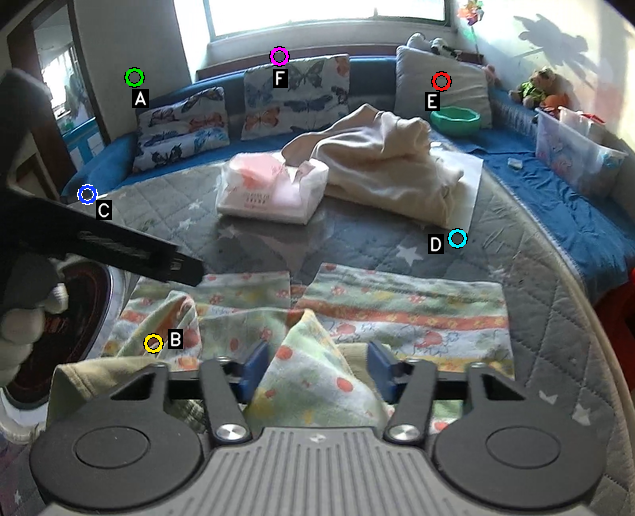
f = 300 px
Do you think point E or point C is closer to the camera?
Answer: Point C is nearer the lens.
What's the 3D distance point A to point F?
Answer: I get 1015 mm.
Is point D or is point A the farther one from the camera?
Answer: It's point A.
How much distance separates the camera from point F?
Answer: Somewhere near 1619 mm.
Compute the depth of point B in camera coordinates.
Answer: About 190 mm.
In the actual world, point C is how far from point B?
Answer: About 1426 mm apart.
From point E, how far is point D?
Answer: I get 1582 mm.
